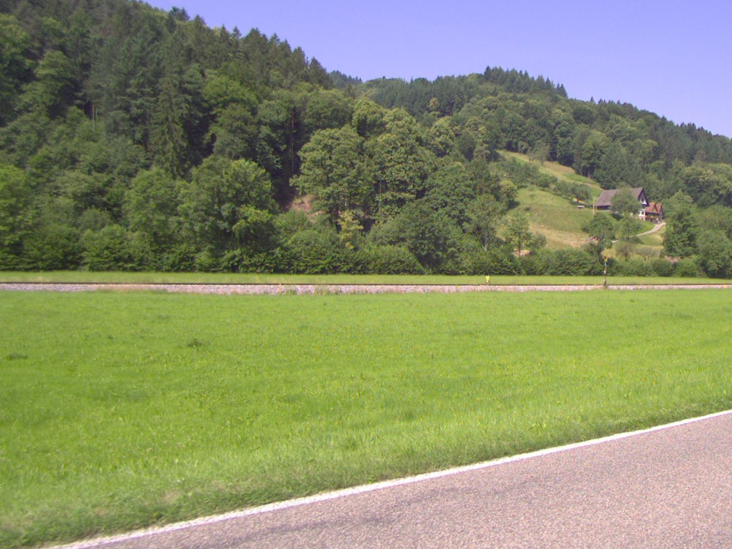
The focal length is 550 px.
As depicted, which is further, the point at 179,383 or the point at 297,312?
the point at 297,312

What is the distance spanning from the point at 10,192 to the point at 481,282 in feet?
214

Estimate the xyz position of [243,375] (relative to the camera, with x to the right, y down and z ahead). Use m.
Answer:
(-3.35, 2.70, 15.71)

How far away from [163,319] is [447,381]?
17.2 m

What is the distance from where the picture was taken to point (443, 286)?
2509 inches

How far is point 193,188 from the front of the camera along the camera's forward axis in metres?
83.6

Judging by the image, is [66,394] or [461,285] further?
[461,285]

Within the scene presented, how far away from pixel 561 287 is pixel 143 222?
59.0 metres

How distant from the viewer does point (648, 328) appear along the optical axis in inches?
1072

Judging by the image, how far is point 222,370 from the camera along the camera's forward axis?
54.5 ft

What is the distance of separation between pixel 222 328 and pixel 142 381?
948 cm

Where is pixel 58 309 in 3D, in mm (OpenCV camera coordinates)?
(-15956, 1791, 30839)

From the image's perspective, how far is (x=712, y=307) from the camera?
38415 mm

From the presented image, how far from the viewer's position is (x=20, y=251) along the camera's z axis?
8037 cm

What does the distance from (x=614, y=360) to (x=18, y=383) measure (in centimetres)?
1799

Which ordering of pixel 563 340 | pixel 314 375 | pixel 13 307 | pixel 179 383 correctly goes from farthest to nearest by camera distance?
pixel 13 307
pixel 563 340
pixel 314 375
pixel 179 383

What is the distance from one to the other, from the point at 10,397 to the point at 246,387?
500 cm

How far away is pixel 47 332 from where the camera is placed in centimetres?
2267

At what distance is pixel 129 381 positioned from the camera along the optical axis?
15.0 meters

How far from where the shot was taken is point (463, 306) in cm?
3619

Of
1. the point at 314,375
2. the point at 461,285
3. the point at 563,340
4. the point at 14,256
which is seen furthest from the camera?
the point at 14,256

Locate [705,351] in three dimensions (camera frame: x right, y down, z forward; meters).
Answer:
(13.30, 2.88, 20.15)

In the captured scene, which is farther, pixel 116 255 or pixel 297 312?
pixel 116 255
